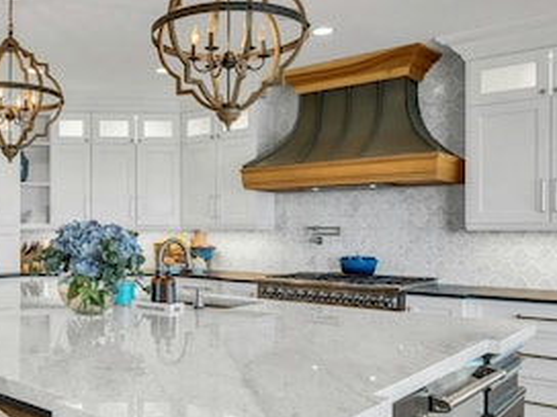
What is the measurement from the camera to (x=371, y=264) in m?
4.96

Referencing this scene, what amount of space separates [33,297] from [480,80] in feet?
10.6

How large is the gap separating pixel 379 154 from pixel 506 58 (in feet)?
3.16

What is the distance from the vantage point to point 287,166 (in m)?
4.99

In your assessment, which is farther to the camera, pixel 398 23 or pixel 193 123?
pixel 193 123

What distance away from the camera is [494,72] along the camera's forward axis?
4.45m

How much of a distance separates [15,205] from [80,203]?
2.01ft

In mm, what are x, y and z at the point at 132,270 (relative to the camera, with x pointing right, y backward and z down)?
(-582, -2383, 247)

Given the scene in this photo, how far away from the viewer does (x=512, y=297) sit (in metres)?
4.04

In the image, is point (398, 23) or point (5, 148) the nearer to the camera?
point (5, 148)

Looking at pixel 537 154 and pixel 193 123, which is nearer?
pixel 537 154

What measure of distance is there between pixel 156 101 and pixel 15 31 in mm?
2048

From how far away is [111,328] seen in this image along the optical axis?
210 centimetres

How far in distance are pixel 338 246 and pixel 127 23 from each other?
8.31 ft

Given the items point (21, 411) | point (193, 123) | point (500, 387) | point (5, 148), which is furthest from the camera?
point (193, 123)

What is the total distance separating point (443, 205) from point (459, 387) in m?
3.10

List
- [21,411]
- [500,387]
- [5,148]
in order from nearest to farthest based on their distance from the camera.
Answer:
[21,411]
[500,387]
[5,148]

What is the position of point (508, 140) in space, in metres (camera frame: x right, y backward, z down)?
(1.42, -4.37, -0.43)

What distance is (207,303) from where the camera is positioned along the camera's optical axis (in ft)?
9.26

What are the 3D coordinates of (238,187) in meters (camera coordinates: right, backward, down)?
(-0.39, -5.60, -0.18)

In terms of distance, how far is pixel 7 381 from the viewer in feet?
4.40

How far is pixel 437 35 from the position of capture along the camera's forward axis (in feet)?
14.8

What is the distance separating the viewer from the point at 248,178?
525 cm
